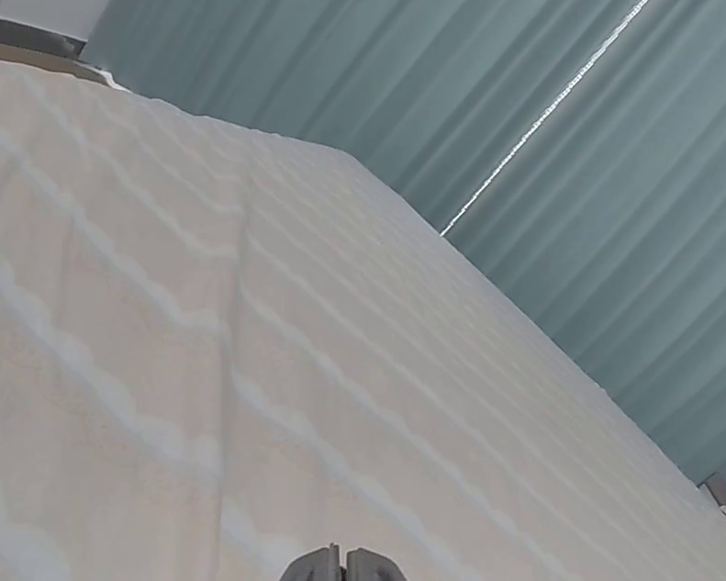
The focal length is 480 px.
Distance of the point at (552, 94) from the lens? -> roughly 52.5 inches
Can you tell if the point at (656, 502) is closer to the camera than the point at (270, 221)? Return a boolean. -> false
is the camera less than 9 inches away from the point at (371, 314)
Return a boolean. -> false
Distance of the point at (136, 162) from the lens? -> roughly 14.3 inches
From the point at (136, 162), how far is the point at (656, 502)? -> roughly 33.4 inches
camera to the point at (290, 66) distance pls -> roughly 60.2 inches
How far off is the point at (660, 205) from whoever took this picture? -> roughly 51.9 inches
Based on this photo, what's the distance between the point at (552, 94) and the point at (371, 314)? -> roughly 48.0 inches
